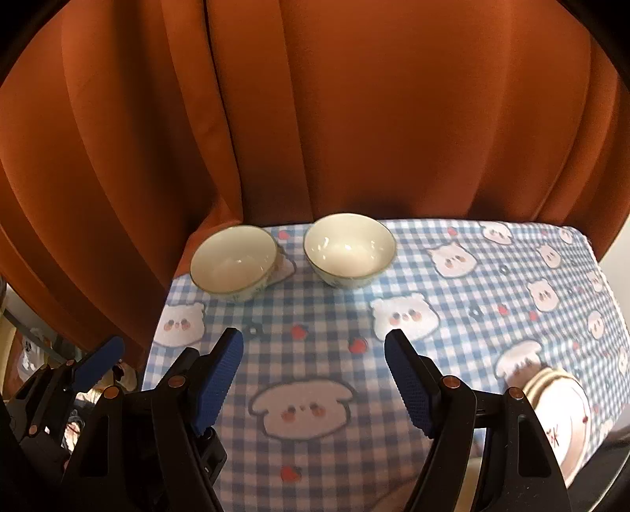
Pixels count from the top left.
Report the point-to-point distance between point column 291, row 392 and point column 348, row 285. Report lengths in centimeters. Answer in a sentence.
I'd say 15.1 cm.

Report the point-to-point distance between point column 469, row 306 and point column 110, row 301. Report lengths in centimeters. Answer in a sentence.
I'd say 77.8 cm.

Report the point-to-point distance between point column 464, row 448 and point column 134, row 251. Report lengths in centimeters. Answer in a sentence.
I'd say 50.7 cm.

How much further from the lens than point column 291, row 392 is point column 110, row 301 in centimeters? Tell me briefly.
Around 19.3 cm deeper.

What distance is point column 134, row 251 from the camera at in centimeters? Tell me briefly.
Somewhere near 36.9 cm.

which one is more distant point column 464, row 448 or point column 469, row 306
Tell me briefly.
Farther: point column 469, row 306

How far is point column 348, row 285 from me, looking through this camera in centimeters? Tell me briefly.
30.7 cm from the camera.

